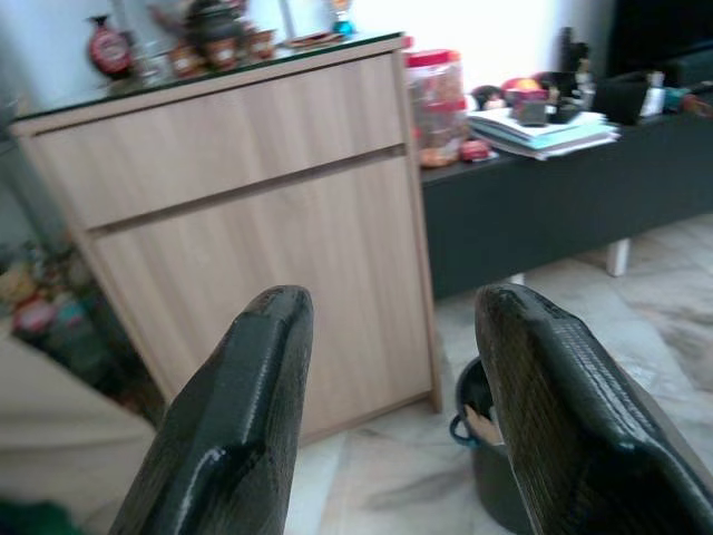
Q1. Check whether the distance from the camera to the point at (220, 401) exceeds 0.04m.
A1. yes

Q2. i need the depth for the point at (580, 155)
Tell me briefly.
A2. Approximately 1.070m.

Q3. Estimate the camera's range to the point at (527, 127). Tell me briefly.
A3. Around 1.042m.

